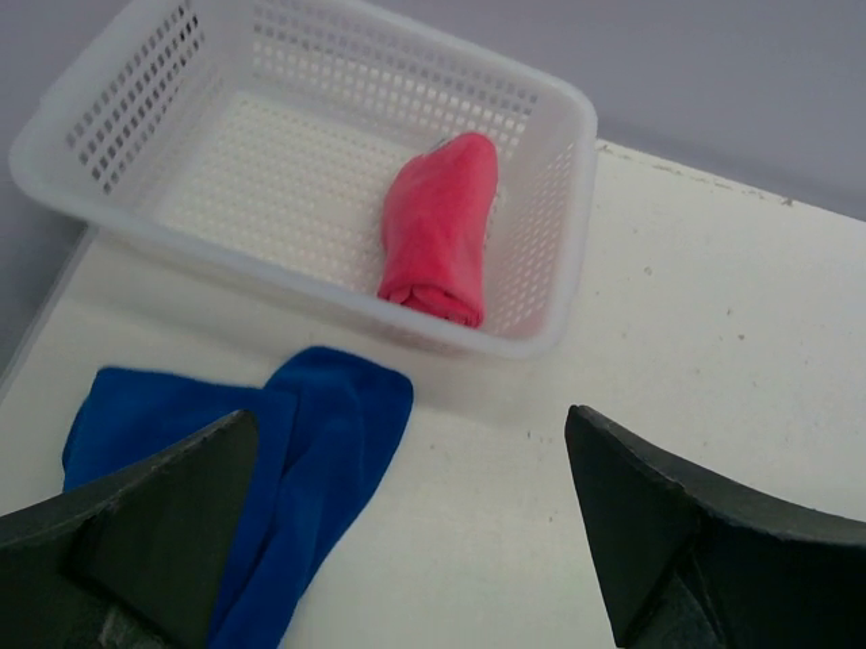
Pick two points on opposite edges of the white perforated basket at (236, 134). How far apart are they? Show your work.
Real size ≈ 35.2 cm
Opposite edges: (75, 63), (582, 241)
Size in the image = √((582 − 75)² + (241 − 63)²) = 537 px
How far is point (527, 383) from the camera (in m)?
0.428
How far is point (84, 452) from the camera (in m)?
0.284
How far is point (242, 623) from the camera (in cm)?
28.4
